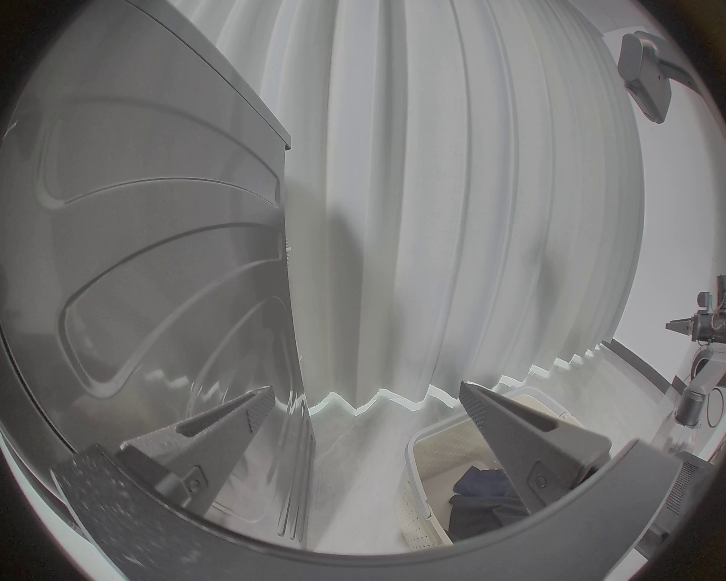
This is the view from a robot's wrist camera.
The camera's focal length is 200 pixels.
Q: Between pixel <301, 264> and pixel <349, 372>, which is at greater depth?
A) pixel <349, 372>
B) pixel <301, 264>
A: A
Q: Q: distance between pixel <543, 327> and pixel <301, 264>?
A) 99.2 cm
B) 155.1 cm
A: A
Q: how far is it pixel <304, 313> to pixel <404, 262>
A) 8.9 cm
B) 17.1 cm
C) 33.0 cm
A: C
Q: Let me know the depth of pixel <404, 262>.
A) 32.9 cm
B) 59.1 cm
A: B
Q: Can you see whether pixel <428, 240> or pixel <272, 311> is farther from the camera?
A) pixel <428, 240>
B) pixel <272, 311>
A: A
Q: Checking: how far is pixel <543, 327> from my camera right now?
A) 309.1 cm
B) 66.6 cm
C) 665.8 cm
D) 143.5 cm
A: B
Q: Along the viewing direction, how far away is pixel <304, 313>?
A) 54.3 cm
B) 92.7 cm
A: A
Q: If you measured straight from pixel <349, 372> to pixel <272, 311> with a ruler, what would you get?
A) 44.8 cm
B) 21.9 cm
A: A
